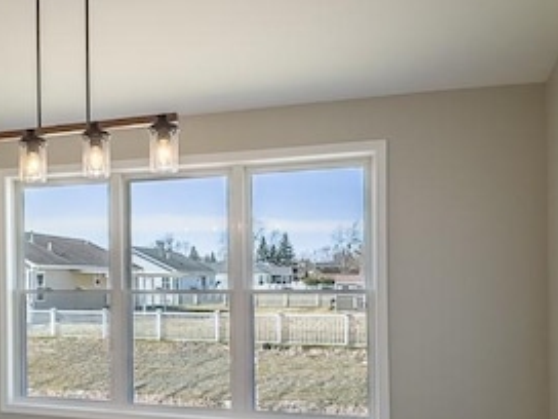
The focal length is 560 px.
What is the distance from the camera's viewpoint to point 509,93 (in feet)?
11.8

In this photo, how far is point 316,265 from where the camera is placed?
3717 millimetres

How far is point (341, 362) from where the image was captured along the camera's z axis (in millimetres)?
3620

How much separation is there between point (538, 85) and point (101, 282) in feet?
9.67

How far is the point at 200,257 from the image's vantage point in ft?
12.4

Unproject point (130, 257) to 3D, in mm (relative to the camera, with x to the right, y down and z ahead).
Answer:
(-1081, 353, 3855)

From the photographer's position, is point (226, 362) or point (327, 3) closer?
point (327, 3)

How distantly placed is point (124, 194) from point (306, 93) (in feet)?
4.59

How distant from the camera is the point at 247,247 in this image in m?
3.76

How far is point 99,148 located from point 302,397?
2.27 meters

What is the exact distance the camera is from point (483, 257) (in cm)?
349

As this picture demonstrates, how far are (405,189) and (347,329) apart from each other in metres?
0.93

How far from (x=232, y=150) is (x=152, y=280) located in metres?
1.05

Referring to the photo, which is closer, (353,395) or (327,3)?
(327,3)

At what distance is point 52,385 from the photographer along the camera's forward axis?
3.79 m

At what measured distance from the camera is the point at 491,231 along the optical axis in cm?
350

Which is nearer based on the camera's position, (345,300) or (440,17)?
(440,17)

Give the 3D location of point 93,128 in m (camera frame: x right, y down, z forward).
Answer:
(-0.71, -0.30, 2.06)

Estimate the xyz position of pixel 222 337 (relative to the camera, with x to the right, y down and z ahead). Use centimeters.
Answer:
(-40, 89, 371)

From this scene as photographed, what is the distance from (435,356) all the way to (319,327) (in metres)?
0.70

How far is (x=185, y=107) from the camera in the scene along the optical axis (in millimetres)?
3691
